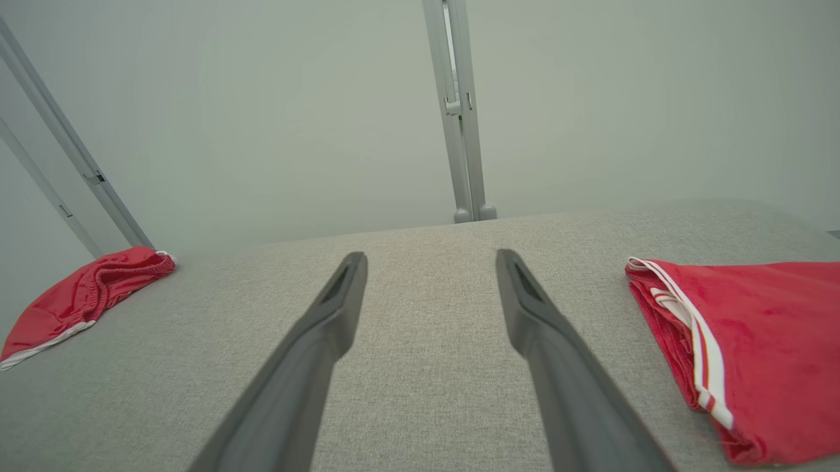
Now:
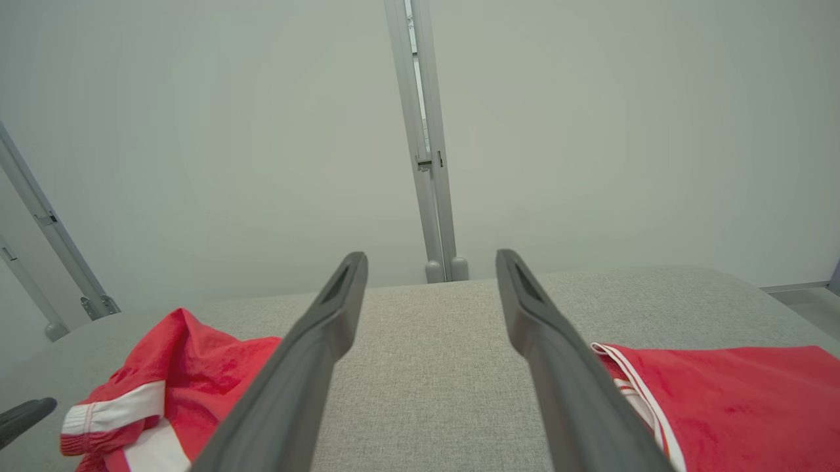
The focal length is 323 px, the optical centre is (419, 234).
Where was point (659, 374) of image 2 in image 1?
[697, 283]
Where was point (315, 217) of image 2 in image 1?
[345, 168]
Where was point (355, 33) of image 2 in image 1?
out of view
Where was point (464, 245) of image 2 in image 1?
[493, 192]
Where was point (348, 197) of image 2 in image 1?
[376, 146]
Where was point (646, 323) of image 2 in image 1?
[683, 247]
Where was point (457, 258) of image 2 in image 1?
[485, 206]
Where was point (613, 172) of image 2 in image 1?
[651, 111]
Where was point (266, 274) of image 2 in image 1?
[301, 226]
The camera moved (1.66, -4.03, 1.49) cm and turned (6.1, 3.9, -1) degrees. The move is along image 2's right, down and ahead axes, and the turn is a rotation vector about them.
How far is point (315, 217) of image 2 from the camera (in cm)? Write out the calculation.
In image 1: (345, 168)
Lens distortion: small
Without the rotation = (345, 168) rotated by (-6.1, -3.9, 1) degrees = (324, 201)
Parallax in y = 201 - 217 = -16 px
Pixels from centre = 201 - 234 = -33 px
Depth = (focal length × move down - pixels from centre × move ahead) / parallax = (323 × (-4.03) - (-33) × 1.49) / (-16) = (-1301.69 - (-49.17)) / (-16) = -1252.52 / (-16) = 78.3 cm
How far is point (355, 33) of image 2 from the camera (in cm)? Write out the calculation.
In image 1: out of view, so can't triangulate
Estimated depth ≈ 60.6 cm
